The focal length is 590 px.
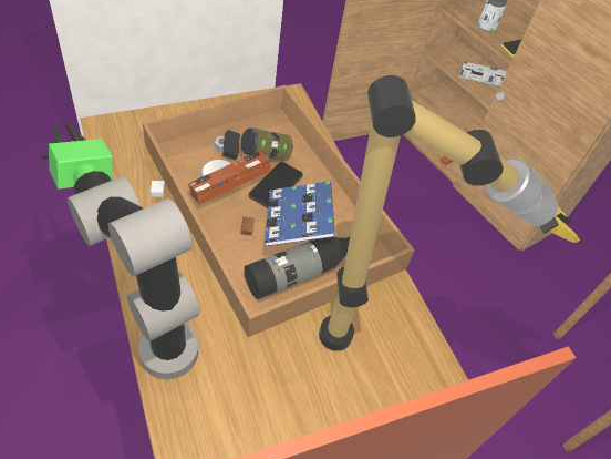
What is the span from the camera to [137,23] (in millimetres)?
1620

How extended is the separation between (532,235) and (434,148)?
5.050ft

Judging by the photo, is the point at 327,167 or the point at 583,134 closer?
the point at 327,167

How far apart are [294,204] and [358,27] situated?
0.975 m

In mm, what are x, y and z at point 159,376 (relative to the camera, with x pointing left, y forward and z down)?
(276, 1113, 278)

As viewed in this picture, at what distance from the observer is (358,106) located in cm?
236.8

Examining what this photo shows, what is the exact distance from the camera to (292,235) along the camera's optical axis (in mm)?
1248

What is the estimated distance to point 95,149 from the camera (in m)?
1.057

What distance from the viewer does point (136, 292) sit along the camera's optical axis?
38.87 inches

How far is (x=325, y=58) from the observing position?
2829 millimetres

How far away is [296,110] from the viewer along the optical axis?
1560mm

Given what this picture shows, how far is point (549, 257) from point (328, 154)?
3.848 ft

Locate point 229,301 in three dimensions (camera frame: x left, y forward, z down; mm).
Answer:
(160, 1235, 150)

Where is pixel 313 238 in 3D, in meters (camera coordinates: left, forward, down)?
(-0.017, 1.241, 0.020)

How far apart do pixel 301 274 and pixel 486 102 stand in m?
1.214

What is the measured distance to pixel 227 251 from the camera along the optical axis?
1320 millimetres

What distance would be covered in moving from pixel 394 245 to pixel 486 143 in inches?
22.38

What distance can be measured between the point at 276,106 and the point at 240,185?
0.301 m

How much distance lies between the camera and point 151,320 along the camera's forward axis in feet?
3.164
